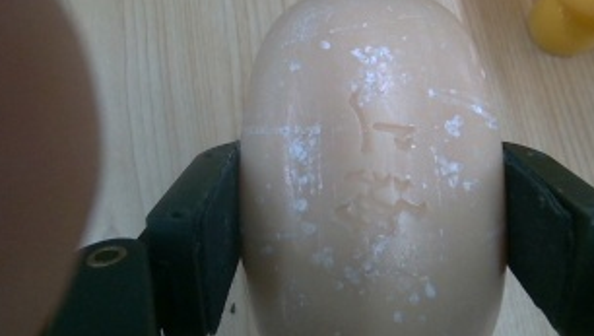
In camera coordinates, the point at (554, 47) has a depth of 15.9 centimeters.
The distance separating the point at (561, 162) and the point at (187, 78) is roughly 15.0 centimeters.
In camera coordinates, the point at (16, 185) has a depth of 17.5 centimeters.
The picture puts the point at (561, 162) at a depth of 15.5 centimeters.
